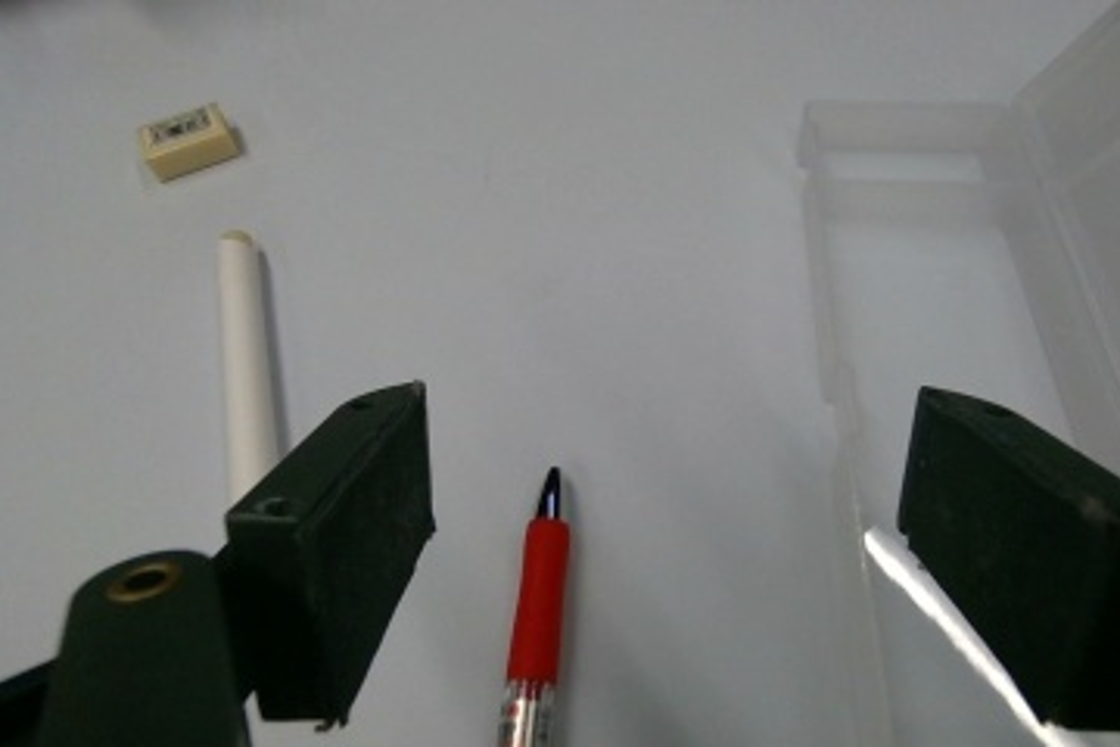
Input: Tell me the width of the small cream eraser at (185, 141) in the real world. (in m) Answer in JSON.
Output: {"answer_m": 0.022}
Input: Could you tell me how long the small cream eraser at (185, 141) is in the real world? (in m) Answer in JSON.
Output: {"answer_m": 0.032}
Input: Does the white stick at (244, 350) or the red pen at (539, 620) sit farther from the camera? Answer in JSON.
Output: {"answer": "white stick"}
